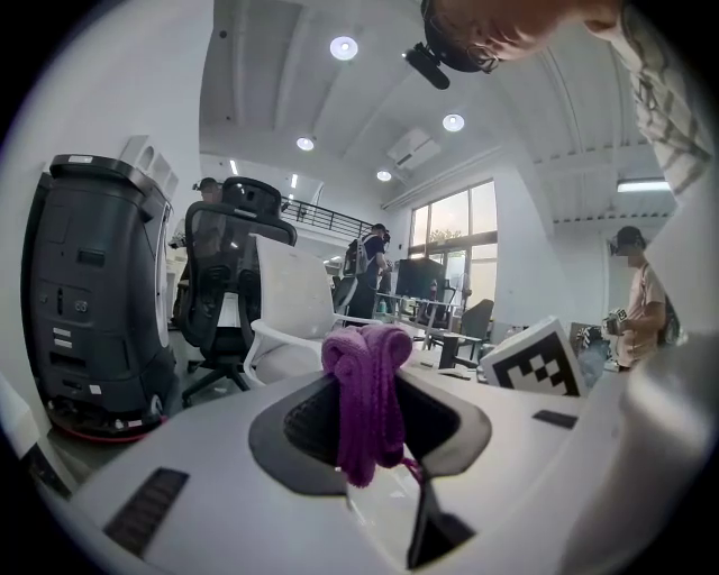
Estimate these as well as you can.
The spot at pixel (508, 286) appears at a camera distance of 305.0 cm.
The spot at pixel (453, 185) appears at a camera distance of 442.0 cm.
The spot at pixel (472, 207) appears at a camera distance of 408.4 cm.
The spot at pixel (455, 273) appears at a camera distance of 449.5 cm.
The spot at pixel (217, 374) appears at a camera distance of 72.3 cm.
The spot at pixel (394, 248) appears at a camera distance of 641.0 cm.
